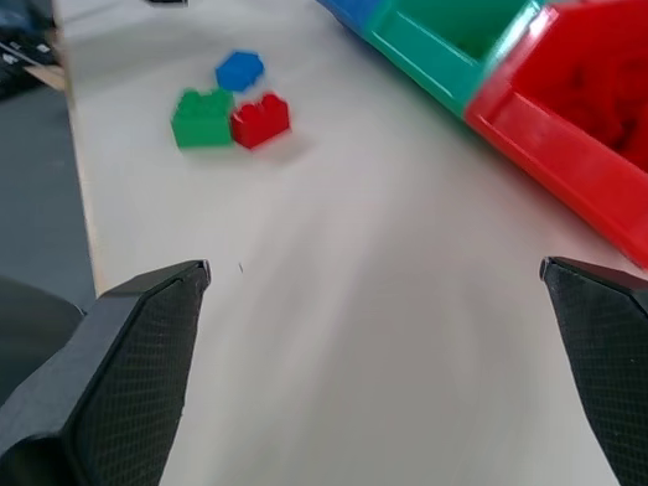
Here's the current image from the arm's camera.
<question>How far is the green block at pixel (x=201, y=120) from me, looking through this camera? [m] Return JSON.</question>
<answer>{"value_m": 0.269}</answer>
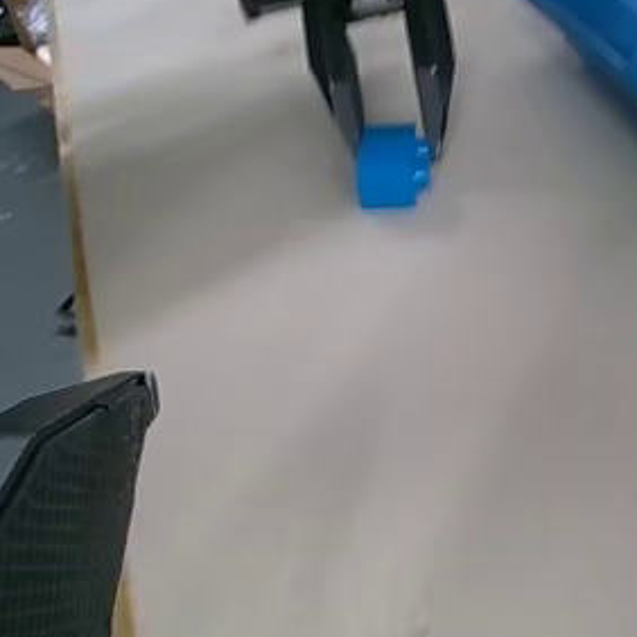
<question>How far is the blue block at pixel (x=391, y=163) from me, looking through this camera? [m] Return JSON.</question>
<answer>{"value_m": 0.294}</answer>
